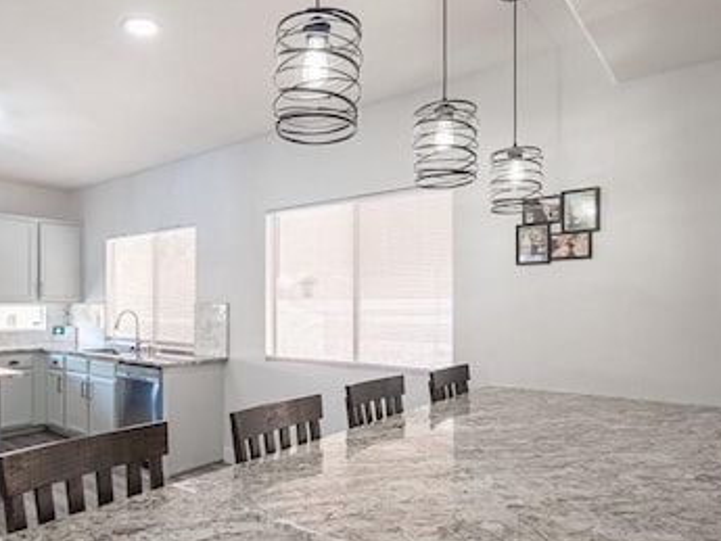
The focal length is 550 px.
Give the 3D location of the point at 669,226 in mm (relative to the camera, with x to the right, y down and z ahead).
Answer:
(1394, -190, 2954)

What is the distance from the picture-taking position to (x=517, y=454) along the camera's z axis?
180cm

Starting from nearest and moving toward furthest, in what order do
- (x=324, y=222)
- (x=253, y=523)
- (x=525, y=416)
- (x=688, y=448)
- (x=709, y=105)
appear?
1. (x=253, y=523)
2. (x=688, y=448)
3. (x=525, y=416)
4. (x=709, y=105)
5. (x=324, y=222)

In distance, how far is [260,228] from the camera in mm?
4335

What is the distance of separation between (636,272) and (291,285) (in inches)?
87.7

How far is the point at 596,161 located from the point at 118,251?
4571 millimetres

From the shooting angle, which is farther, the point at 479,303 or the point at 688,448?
the point at 479,303

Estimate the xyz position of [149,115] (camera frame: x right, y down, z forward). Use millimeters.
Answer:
(-1544, -1120, 3790)

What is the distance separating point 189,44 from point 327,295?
1.95 meters

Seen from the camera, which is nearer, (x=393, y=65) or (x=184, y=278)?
(x=393, y=65)

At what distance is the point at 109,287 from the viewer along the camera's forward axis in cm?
564

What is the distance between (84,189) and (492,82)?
4.69 m

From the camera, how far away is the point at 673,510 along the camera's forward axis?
4.54ft

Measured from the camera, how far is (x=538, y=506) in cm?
134

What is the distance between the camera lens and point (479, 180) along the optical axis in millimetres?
3434

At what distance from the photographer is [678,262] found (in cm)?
293

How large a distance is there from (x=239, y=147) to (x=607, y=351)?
304cm

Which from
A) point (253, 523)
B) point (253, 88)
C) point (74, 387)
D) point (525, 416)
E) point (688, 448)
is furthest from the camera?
point (74, 387)

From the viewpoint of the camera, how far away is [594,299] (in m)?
3.09

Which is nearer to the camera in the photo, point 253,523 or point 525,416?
point 253,523

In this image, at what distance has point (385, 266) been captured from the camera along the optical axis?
3814 millimetres

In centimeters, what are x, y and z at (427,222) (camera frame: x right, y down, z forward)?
(38, -29, 366)

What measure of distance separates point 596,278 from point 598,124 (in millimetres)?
784
